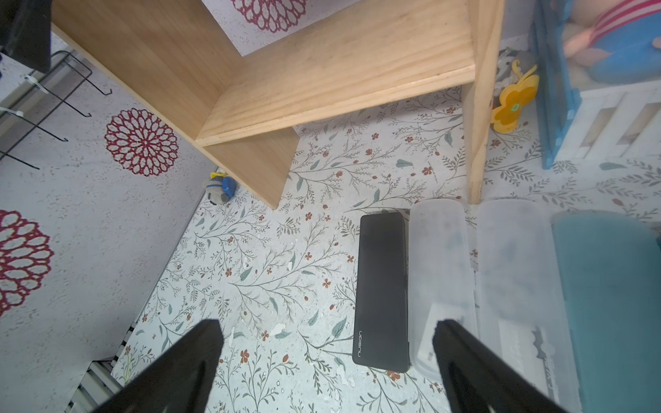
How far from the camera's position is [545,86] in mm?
329

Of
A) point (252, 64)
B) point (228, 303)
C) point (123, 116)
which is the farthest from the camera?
point (123, 116)

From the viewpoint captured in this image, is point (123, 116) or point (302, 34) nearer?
point (302, 34)

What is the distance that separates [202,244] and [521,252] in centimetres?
63.0

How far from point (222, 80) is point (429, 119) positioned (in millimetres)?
391

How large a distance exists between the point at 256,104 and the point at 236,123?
0.038 meters

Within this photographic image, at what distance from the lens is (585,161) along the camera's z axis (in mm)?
304

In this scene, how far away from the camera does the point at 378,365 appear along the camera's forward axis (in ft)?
0.935

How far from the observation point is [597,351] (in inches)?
8.83

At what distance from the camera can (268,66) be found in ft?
1.202

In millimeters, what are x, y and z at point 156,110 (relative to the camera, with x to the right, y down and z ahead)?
(-234, -117, 316)

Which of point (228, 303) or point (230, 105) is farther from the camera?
point (228, 303)

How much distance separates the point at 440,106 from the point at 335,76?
288mm

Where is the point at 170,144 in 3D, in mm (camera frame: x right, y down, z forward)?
(-476, -164, 700)

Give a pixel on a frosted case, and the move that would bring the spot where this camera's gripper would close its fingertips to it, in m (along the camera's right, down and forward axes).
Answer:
(441, 264), offset (0.156, 0.029, 0.221)

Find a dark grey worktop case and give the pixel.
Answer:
(382, 286)

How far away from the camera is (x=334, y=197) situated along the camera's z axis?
46.4 cm

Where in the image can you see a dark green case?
(608,286)

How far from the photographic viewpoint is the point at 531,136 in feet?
1.152

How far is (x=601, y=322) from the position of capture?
23.1 cm
